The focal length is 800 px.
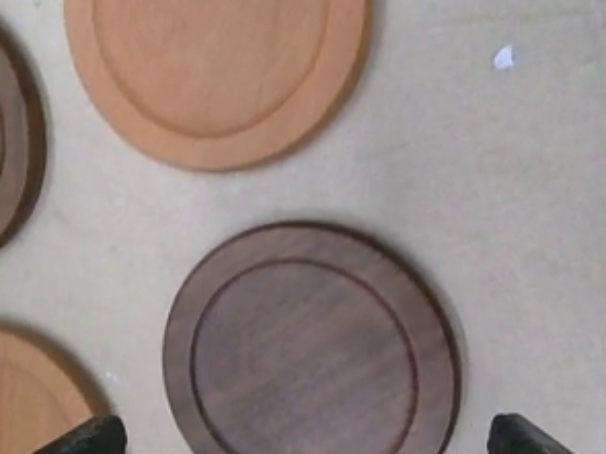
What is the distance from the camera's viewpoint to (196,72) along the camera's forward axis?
0.754 ft

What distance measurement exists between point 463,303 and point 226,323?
0.225ft

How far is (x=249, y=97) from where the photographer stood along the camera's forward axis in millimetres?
225

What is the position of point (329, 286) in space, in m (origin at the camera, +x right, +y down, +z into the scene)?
(0.008, 0.017, 0.223)

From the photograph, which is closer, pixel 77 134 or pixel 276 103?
pixel 276 103

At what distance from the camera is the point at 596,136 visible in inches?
7.98

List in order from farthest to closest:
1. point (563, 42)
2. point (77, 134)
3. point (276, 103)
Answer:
point (77, 134) > point (276, 103) > point (563, 42)

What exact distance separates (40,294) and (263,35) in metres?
0.111

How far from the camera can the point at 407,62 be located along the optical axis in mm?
216

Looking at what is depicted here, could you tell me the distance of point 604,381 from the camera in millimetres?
208

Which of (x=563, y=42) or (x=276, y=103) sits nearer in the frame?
(x=563, y=42)

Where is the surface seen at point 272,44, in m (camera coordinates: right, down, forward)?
(-0.008, -0.049, 0.222)

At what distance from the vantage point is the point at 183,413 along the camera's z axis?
0.242m

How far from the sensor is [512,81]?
0.208 metres

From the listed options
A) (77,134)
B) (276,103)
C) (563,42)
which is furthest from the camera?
(77,134)

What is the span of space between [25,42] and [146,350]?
101 millimetres

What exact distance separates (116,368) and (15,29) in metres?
0.108

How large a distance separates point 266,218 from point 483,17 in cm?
8.1

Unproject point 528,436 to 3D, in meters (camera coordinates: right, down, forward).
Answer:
(0.037, 0.034, 0.126)

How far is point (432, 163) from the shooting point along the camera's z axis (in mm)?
217

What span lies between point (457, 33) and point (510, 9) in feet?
0.048

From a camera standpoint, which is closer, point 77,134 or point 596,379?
point 596,379

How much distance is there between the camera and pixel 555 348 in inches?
8.31
